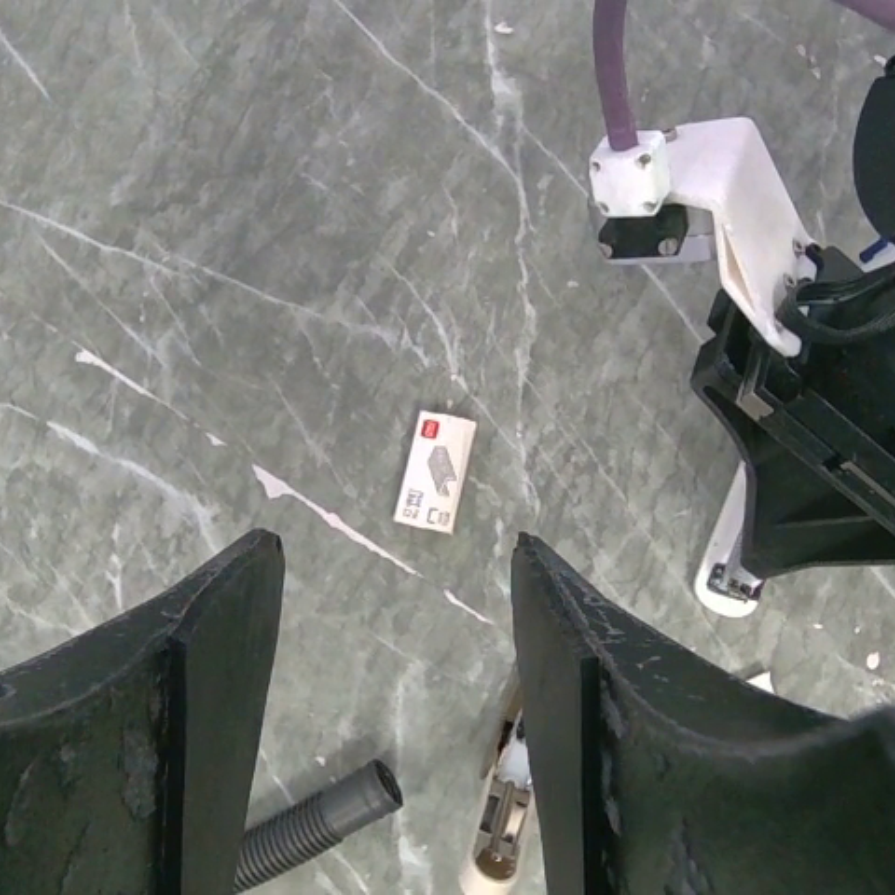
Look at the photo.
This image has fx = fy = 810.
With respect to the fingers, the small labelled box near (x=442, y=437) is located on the right.
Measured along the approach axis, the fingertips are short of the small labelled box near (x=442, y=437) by 6.4 inches.
